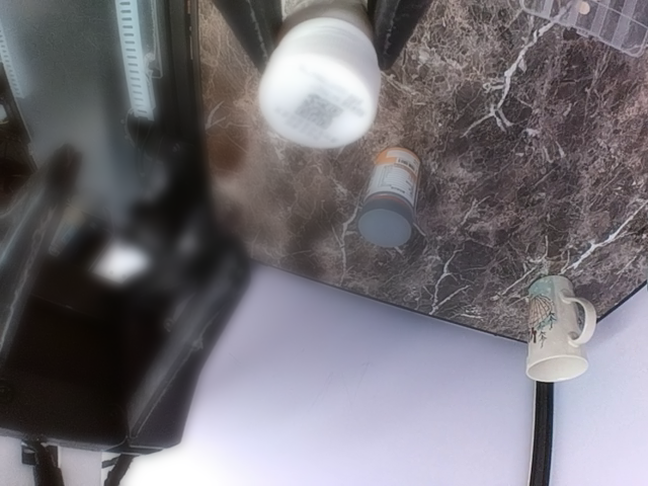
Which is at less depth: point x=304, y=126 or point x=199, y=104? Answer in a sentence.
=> Point x=304, y=126 is nearer the lens.
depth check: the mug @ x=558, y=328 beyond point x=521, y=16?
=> yep
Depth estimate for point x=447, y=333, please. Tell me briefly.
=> Around 678 mm.
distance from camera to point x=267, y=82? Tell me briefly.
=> Maybe 65 mm.
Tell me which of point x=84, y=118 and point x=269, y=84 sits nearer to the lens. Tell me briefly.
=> Should be point x=269, y=84.
